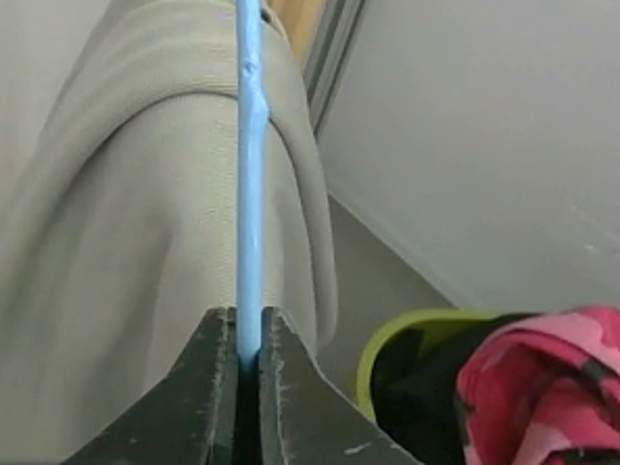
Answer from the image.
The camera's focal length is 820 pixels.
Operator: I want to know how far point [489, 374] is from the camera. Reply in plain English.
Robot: I'd say 0.473 metres.
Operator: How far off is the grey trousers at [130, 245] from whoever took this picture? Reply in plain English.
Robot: Roughly 0.216 metres.
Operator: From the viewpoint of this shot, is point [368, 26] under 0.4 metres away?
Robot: No
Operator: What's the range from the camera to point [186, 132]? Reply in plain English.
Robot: Depth: 0.218 metres.
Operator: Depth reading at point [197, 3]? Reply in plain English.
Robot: 0.249 metres.
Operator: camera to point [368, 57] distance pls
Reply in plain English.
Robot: Looks like 0.856 metres.
